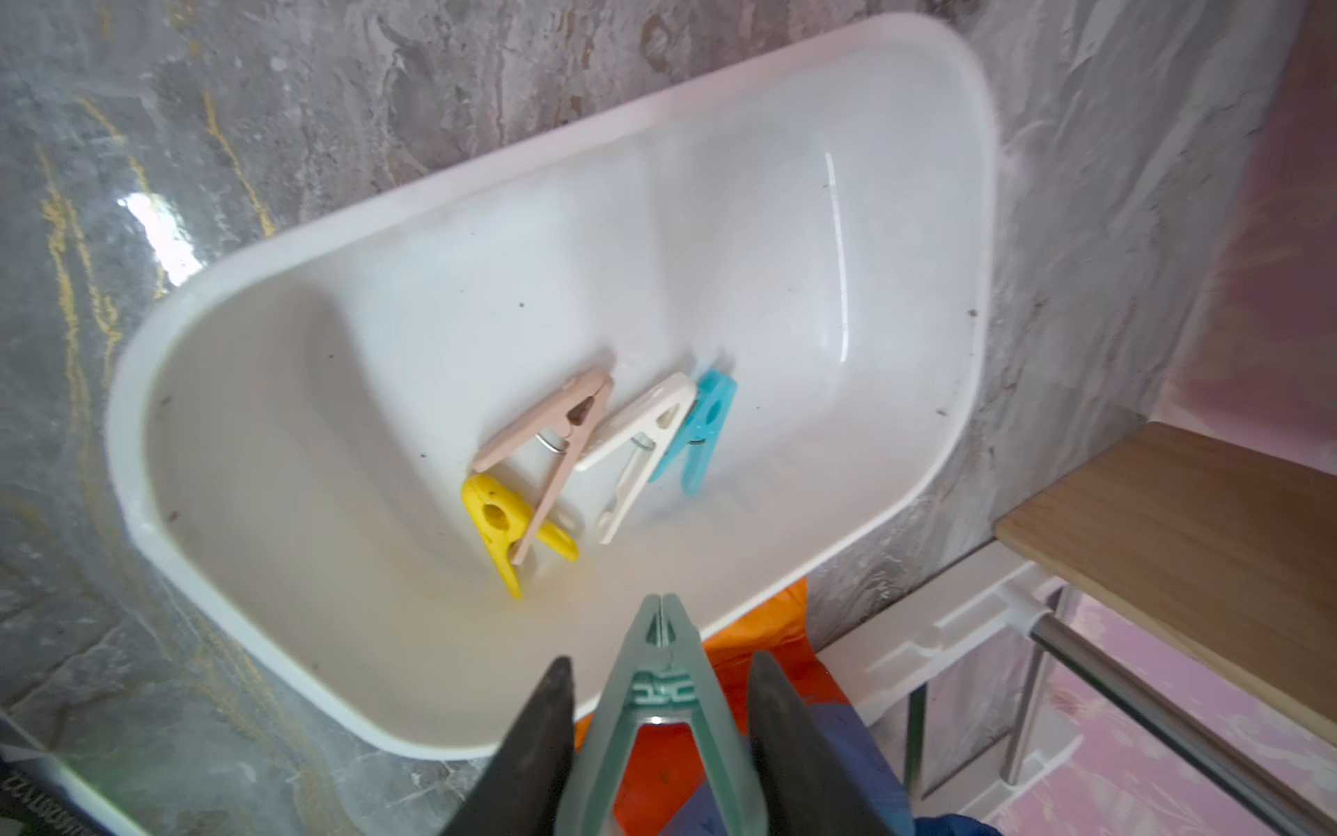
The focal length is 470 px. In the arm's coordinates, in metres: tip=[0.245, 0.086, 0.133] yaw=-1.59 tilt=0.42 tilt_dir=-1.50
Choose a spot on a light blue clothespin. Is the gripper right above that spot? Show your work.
Light blue clothespin: at (717, 387)
Going straight down, the gripper lands at: (550, 436)
Error right in the image: about 0.073 m
Error up in the image: about 0.008 m
Image right, in the arm's axes = (cos(yaw), sin(yaw)) = (cos(-1.59), sin(-1.59)) = (-0.019, -1.000)
Image up, in the arm's axes = (-sin(yaw), cos(yaw)) = (1.000, -0.019)
Move = error right * image right + error up * image up = 0.073 * (-0.019, -1.000) + 0.008 * (1.000, -0.019) = (0.007, -0.073) m
Goal = tip + move = (0.245, 0.086) + (0.007, -0.073) = (0.252, 0.013) m
Length of the move = sqrt(0.007^2 + (-0.073)^2) = 0.073 m
Lined up (within 0.02 m)? 0.073 >= 0.02, so no
